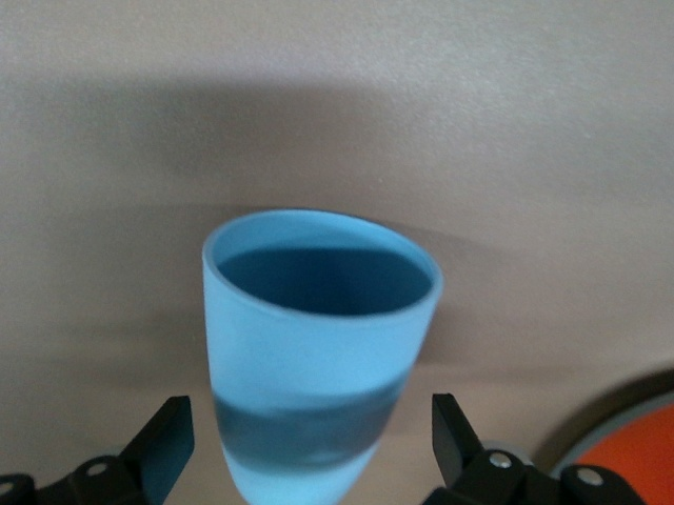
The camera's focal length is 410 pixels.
Q: Compute the distance between the fingertips and the cup. Round it.
A: 4 centimeters
